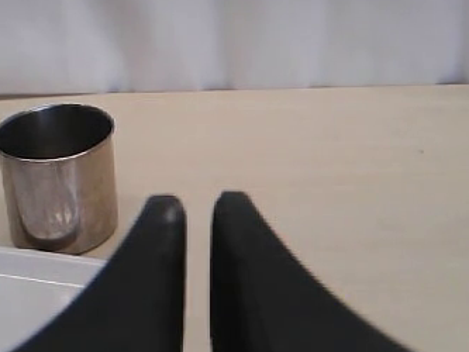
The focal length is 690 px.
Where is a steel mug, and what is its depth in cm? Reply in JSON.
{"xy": [68, 164], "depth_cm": 45.0}
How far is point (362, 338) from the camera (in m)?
0.072
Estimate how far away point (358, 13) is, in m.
0.694
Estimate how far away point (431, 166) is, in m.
0.571
